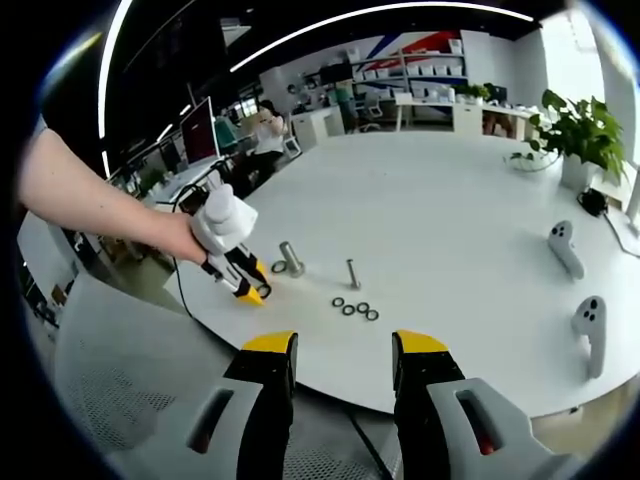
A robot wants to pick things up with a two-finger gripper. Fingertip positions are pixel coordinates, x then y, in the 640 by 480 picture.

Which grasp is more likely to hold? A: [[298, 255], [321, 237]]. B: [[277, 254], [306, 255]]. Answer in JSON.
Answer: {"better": "B", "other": "finger_hits_object"}

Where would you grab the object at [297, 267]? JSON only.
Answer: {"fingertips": [[279, 262], [301, 253]]}

